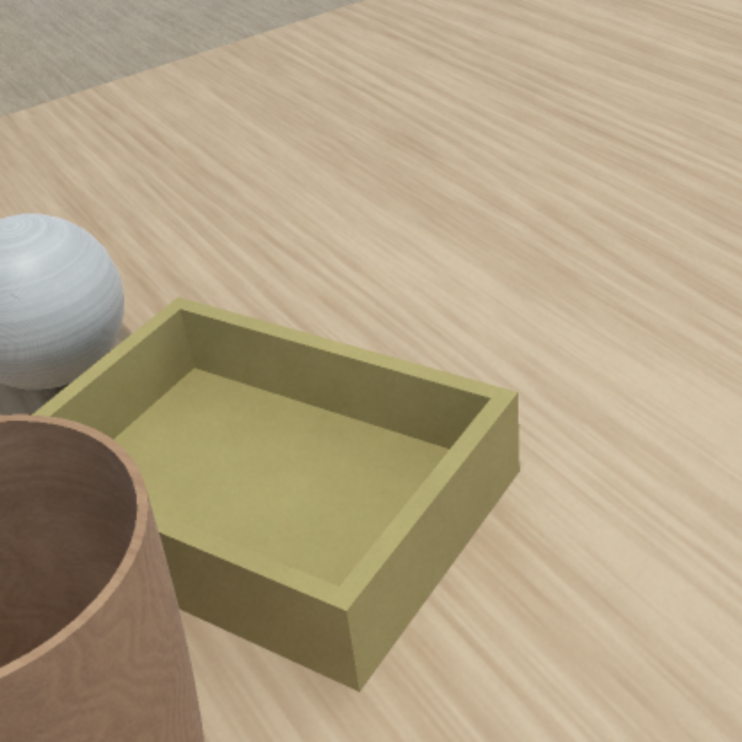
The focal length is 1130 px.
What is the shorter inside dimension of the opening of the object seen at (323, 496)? About 8.8 cm
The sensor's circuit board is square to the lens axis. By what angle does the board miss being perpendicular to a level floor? About 36 degrees
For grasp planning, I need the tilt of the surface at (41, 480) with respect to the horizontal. About 89 degrees
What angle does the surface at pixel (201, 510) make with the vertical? About 90 degrees
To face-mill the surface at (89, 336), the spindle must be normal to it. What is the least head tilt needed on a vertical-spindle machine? About 84 degrees
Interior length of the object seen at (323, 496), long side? About 12.7 cm
